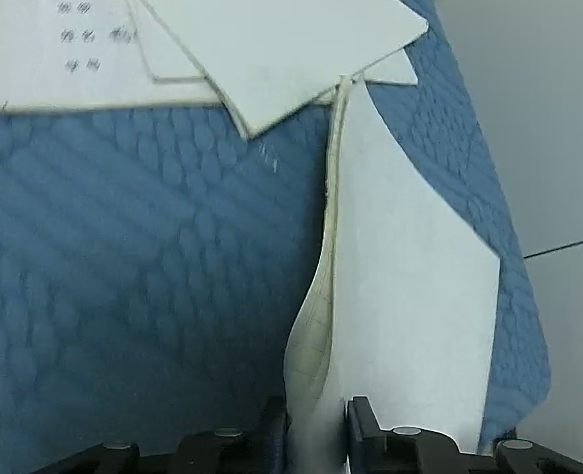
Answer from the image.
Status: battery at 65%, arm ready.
Input: Which sits further from the lens, pixel x=456, y=131 or pixel x=16, y=107? Reply in plain English.
Output: Comparing pixel x=16, y=107 with pixel x=456, y=131, the object at greater depth is pixel x=456, y=131.
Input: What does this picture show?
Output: Dark gripper fingers are at a curled white sheet on a blue patterned surface, with more white sheets at the top.
Input: Need to know the nearer one: the blue cushion @ x=85, y=240 or the point @ x=405, y=267. Reply in plain English.
Output: Measured from the camera, the closer of the blue cushion @ x=85, y=240 and the point @ x=405, y=267 is the blue cushion.
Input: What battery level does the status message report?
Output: 65%
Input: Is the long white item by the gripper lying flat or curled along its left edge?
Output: Curled
Input: Is it the case that pixel x=35, y=431 is closer to the camera than pixel x=251, y=245?
Output: Yes
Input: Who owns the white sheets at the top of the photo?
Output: The photo can't tell.
